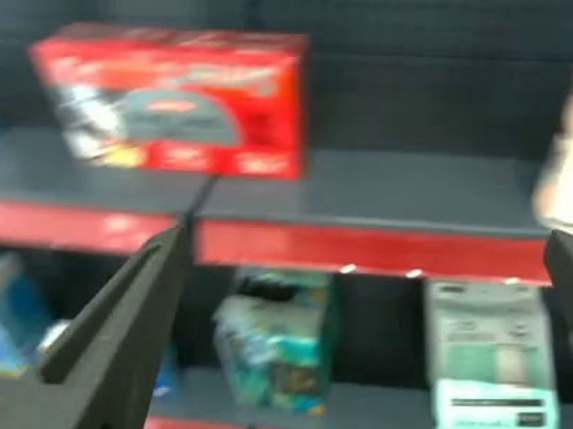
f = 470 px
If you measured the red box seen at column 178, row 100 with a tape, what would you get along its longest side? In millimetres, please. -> 234 millimetres
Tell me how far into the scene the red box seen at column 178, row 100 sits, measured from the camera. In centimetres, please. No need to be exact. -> 43 centimetres
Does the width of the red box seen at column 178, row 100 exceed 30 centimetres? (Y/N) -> N
